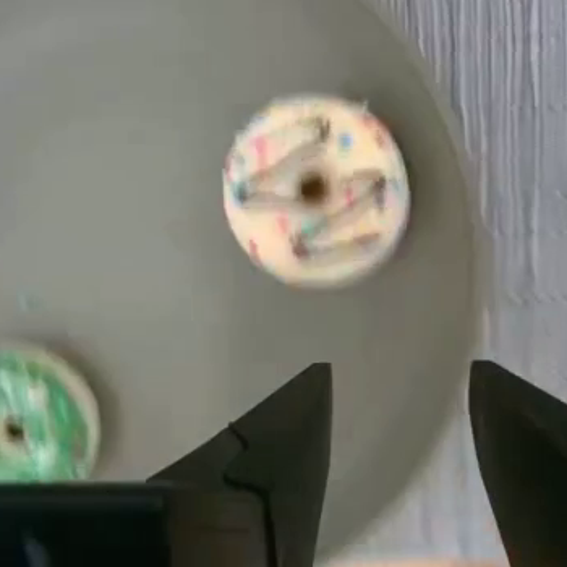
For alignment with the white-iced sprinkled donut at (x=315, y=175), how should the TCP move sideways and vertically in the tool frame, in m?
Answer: left by 0.021; up by 0.039
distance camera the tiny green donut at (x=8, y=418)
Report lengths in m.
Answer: 0.149
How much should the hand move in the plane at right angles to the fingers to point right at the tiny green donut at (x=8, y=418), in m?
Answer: left by 0.110; down by 0.029
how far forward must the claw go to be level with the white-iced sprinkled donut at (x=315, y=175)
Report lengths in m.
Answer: 0.042
